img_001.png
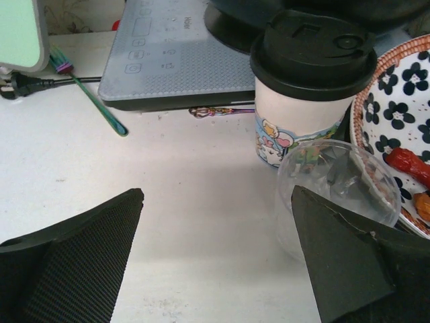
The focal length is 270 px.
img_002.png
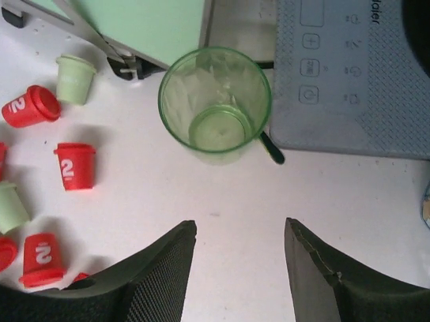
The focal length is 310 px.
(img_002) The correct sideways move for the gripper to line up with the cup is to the left.
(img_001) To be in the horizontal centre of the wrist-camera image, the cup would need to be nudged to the left.
